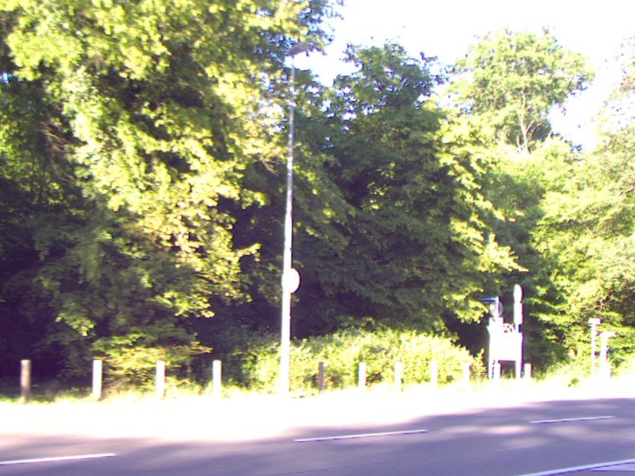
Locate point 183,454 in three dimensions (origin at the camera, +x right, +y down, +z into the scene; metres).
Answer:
(-1.54, 2.41, 8.77)

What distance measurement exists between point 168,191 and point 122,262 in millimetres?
2314

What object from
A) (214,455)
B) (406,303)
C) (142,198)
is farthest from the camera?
(406,303)

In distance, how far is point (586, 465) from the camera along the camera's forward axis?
9.97m

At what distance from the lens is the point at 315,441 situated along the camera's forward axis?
1048cm

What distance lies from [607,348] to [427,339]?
18880mm

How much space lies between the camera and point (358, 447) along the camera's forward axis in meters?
10.2

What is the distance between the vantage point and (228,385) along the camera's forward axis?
20.4 meters

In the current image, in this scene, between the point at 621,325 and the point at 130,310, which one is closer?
the point at 130,310

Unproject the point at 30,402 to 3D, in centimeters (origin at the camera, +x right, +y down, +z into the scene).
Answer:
(-560, 307, 1441)

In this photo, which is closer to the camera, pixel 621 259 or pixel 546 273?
pixel 621 259

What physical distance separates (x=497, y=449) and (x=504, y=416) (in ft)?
14.9

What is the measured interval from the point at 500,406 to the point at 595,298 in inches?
976

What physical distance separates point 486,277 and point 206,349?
15.3 m

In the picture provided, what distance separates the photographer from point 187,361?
874 inches

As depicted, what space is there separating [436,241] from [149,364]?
14.7 m

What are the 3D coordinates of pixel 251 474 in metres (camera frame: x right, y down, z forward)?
(-0.67, 2.34, 7.87)

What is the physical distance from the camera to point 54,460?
25.9 feet

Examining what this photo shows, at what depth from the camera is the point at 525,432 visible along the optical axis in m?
12.7

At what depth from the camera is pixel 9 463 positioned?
294 inches

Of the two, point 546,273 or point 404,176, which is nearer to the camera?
point 404,176

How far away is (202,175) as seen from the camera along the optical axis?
18377 mm

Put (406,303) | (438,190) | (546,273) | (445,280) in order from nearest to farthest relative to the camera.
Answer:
1. (406,303)
2. (445,280)
3. (438,190)
4. (546,273)
